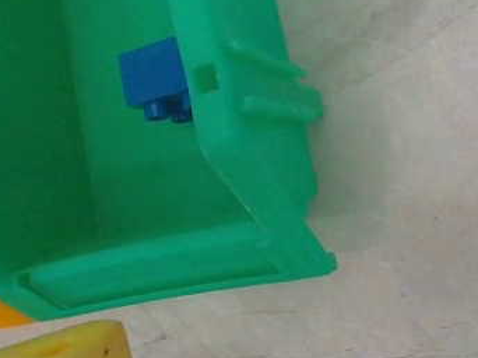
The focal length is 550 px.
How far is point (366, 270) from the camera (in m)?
0.195
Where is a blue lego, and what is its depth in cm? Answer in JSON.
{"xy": [153, 76], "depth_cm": 18.8}
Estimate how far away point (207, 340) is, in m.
0.218
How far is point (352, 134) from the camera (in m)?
0.198
